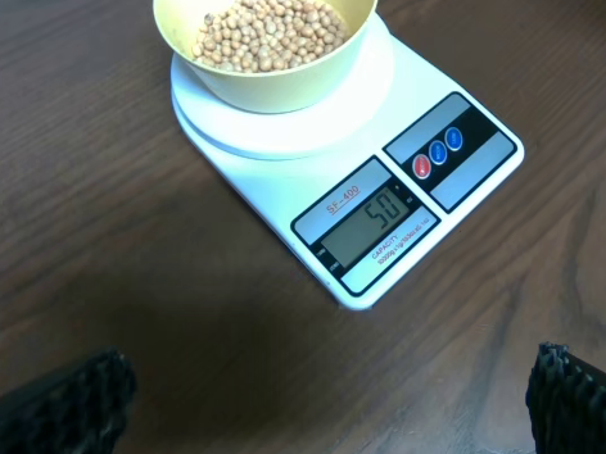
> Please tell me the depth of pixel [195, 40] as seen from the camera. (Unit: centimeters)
24.9 cm
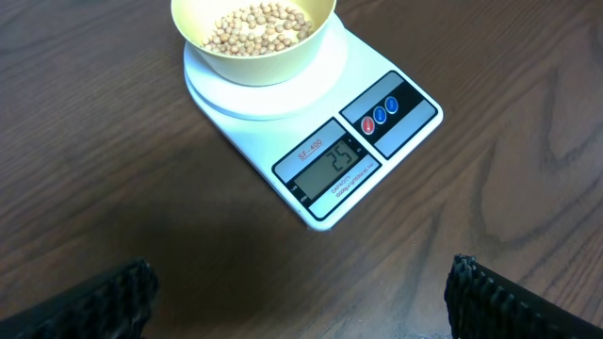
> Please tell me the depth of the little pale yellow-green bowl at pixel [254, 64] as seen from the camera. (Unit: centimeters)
20.9 cm
